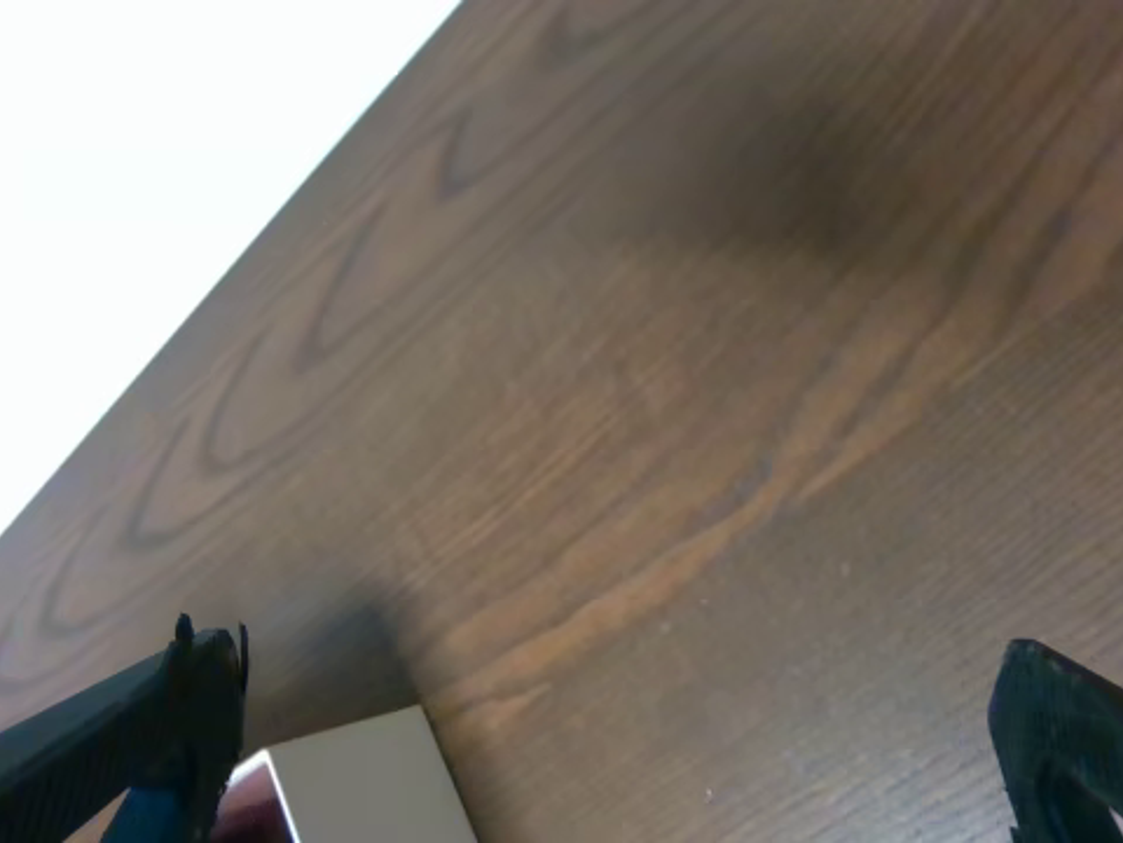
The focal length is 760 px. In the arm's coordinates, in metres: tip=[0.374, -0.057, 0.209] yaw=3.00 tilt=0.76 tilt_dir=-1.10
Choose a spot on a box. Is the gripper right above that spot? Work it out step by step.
Box: pixel (342, 785)
Spot straight below the gripper: (897, 603)
Offset right in the image ≈ -0.212 m
Offset up in the image ≈ -0.078 m
Image right, in the arm's axes = (cos(yaw), sin(yaw)) = (cos(3.00), sin(3.00)) = (-0.990, 0.141)
Image up, in the arm's axes = (-sin(yaw), cos(yaw)) = (-0.141, -0.990)
Move = offset right × image right + offset up × image up = -0.212 × (-0.990, 0.141) + (-0.078) × (-0.141, -0.990) = (0.221, 0.047) m
New position = tip + move = (0.374, -0.057) + (0.221, 0.047) = (0.595, -0.010) m
Length of the move = √(0.221² + 0.047²) = 0.226 m
Lined up (within 0.02 m)? 0.226 ≥ 0.02, so no
